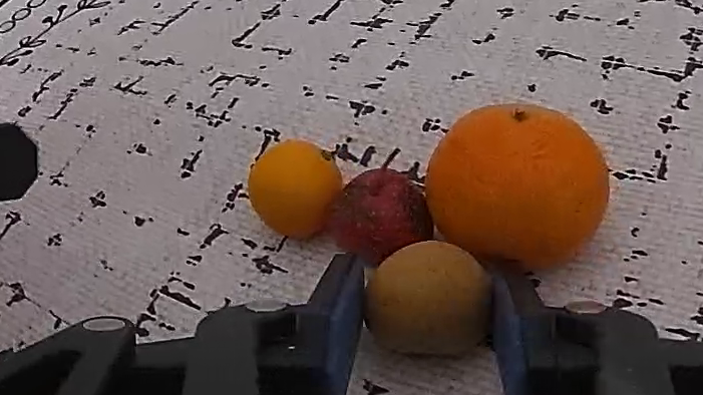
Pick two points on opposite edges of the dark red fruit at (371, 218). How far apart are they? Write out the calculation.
True size ≈ 2.5 cm
Opposite edges: (331, 239), (424, 191)
Apparent size = √((424 - 331)² + (239 - 191)²) = 105 px
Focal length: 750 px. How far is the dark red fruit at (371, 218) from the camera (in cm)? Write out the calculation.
Distance = focal length · true size / apparent size = 750 · 2.5 / 105 = 17.9 cm
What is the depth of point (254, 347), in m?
0.085
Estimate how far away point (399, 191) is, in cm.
17.8
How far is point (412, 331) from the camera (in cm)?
12.6
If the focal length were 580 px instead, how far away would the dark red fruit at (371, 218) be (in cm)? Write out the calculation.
Distance = focal length · true size / apparent size = 580 · 2.5 / 105 = 13.8 cm
